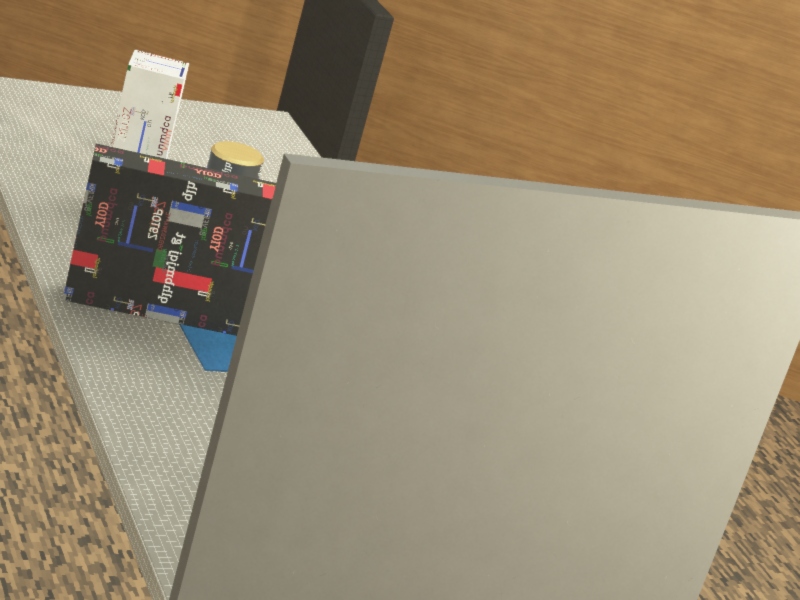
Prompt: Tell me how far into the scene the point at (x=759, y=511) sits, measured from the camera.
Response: 14.4 ft

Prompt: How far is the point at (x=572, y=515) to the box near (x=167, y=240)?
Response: 2.2 ft

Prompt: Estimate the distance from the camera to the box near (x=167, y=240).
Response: 7.5 ft

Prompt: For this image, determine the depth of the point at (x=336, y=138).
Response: 14.1 ft

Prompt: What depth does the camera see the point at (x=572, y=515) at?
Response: 6.2 ft

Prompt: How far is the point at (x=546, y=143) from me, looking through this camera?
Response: 16.1 ft

